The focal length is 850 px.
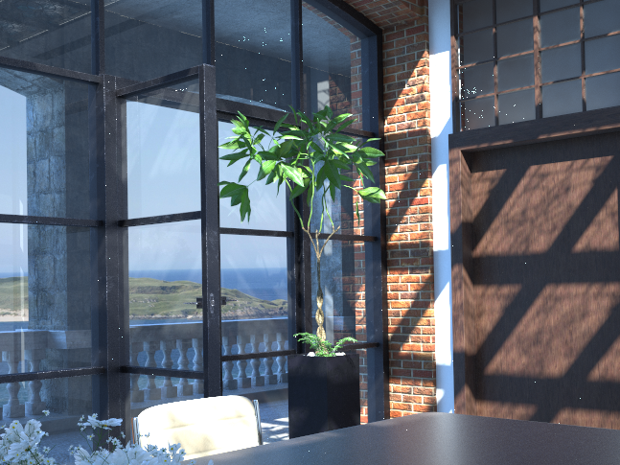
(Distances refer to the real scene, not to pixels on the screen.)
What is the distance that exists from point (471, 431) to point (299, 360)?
256 centimetres

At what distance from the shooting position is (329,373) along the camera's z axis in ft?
16.9

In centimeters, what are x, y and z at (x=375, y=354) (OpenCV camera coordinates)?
(51, 96, 670)

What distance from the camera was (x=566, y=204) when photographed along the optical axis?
5931 millimetres

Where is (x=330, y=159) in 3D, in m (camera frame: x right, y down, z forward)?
(0.13, -0.47, 5.58)

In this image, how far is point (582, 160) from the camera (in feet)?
19.3

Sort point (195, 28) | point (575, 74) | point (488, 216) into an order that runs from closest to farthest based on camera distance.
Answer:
1. point (195, 28)
2. point (575, 74)
3. point (488, 216)

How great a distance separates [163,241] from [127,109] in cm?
82

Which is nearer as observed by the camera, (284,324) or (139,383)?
(139,383)

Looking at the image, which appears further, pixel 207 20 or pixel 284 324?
pixel 284 324

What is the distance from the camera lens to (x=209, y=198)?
14.2ft

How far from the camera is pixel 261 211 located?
5829 millimetres

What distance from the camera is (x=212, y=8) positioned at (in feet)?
18.2

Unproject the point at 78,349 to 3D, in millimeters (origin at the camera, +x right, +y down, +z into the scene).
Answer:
(-1292, 651, 4647)

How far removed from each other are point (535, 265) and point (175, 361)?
282 centimetres

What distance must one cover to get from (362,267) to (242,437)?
12.5 ft

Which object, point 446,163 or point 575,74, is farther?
point 446,163

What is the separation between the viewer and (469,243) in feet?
20.9

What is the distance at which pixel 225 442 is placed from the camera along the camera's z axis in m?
2.86

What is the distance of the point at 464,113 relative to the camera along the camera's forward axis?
6.37 metres

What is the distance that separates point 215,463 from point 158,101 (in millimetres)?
2773

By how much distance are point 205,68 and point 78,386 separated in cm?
187

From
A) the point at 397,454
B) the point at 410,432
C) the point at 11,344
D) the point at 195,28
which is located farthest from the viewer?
the point at 195,28
